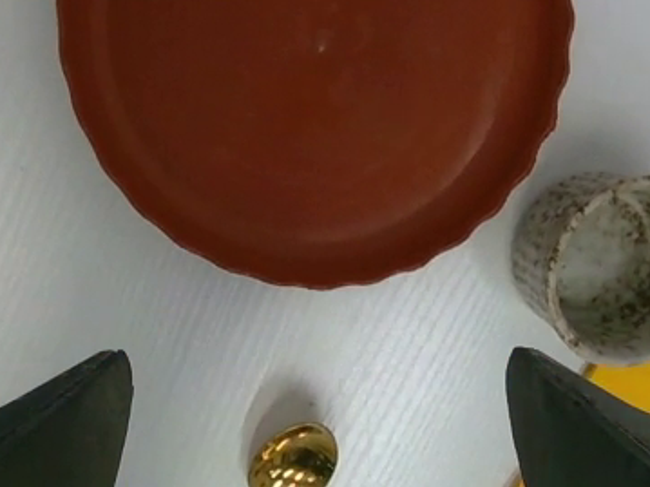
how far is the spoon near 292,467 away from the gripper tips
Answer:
Straight-line range from the fingertips to the spoon near 292,467: 5.4in.
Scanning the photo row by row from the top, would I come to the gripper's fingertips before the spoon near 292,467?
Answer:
Yes.
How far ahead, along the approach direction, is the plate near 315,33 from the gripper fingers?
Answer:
Looking down the gripper's axis, the fingertips are behind the plate near 315,33 by 5.7in.
